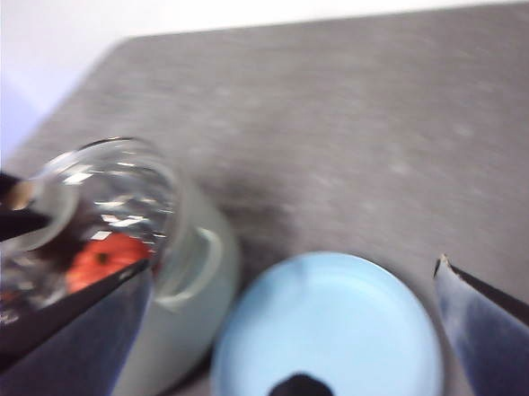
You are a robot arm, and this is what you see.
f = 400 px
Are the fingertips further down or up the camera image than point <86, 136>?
In the camera image, the fingertips appear further down.
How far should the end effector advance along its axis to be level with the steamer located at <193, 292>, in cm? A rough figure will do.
Approx. 16 centimetres.
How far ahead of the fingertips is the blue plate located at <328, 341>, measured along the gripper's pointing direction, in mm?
I'd say 189 millimetres.
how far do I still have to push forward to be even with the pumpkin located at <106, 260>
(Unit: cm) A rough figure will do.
22 centimetres or so.
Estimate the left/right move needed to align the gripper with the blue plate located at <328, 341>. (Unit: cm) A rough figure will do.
About 3 centimetres to the right, I think.
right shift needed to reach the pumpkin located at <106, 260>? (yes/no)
no
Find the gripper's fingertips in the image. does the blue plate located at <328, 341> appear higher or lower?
In the image, the blue plate located at <328, 341> appears lower than the gripper's fingertips.
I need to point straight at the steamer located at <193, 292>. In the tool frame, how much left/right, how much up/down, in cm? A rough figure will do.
The in-plane displacement from the gripper axis to the steamer located at <193, 292> amounts to 8 centimetres to the left and 12 centimetres down.
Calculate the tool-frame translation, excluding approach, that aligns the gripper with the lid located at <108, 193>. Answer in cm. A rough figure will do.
To line the gripper up with the lid located at <108, 193> in its own frame, it should move 21 centimetres to the left and 10 centimetres down.
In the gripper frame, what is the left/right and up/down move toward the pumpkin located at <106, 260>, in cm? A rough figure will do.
It's 18 centimetres to the left and 13 centimetres down in the gripper's frame.
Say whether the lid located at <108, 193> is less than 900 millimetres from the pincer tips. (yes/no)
yes
